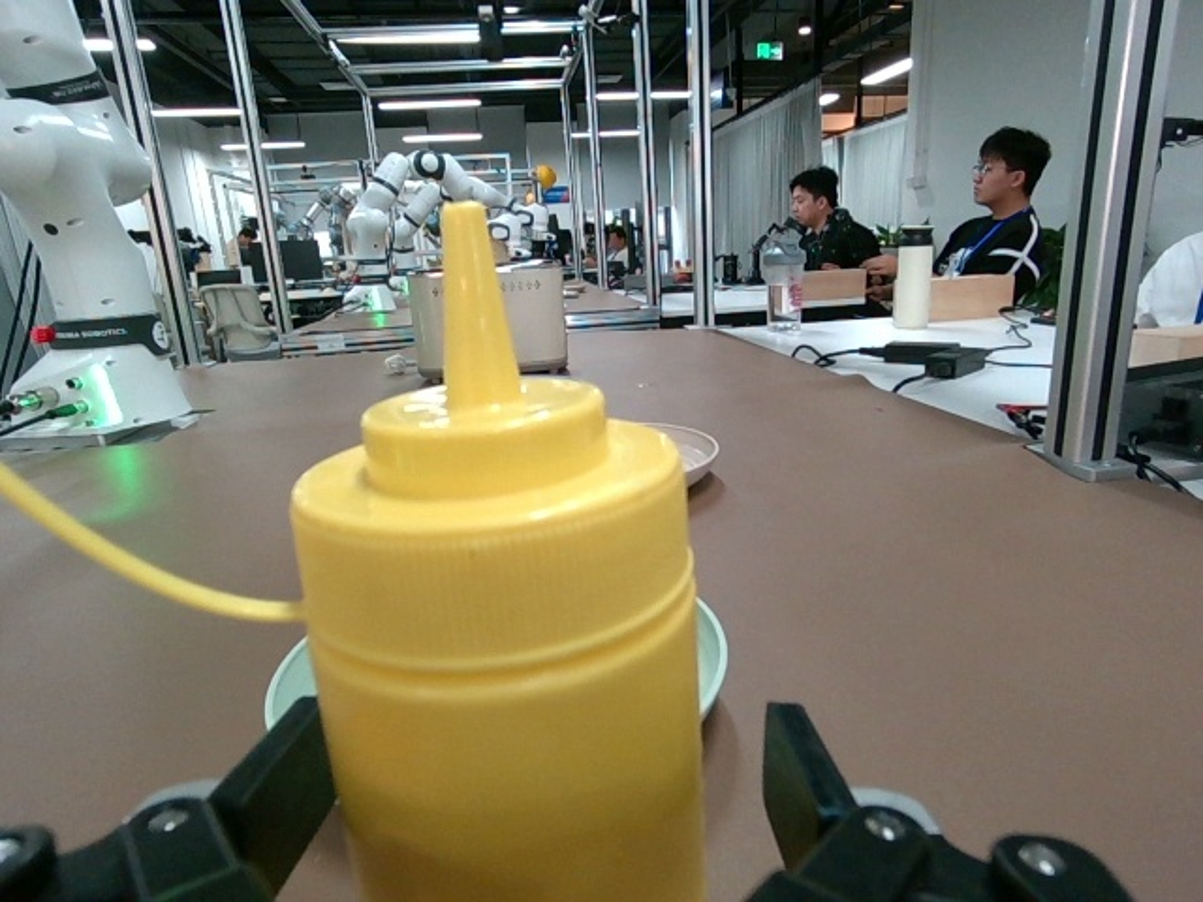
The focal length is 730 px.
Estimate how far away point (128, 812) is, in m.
0.27
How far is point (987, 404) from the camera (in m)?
0.84
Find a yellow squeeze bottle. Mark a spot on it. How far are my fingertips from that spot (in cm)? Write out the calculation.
Where the fingertips would meet: at (558, 719), depth ~ 16.4 cm
Yellow squeeze bottle: at (493, 660), depth ~ 9.2 cm
Forward = object depth - fingertip depth = 9.2 - 16.4 = -7.2 cm
Right of the fingertips ~ -0.3 cm
Down from the fingertips ~ -3.4 cm
Distance = sqrt(forward**2 + right**2 + down**2) = sqrt((-7.2)**2 + (-0.3)**2 + (-3.4)**2) = 8.0 cm
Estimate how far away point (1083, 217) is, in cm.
55.1
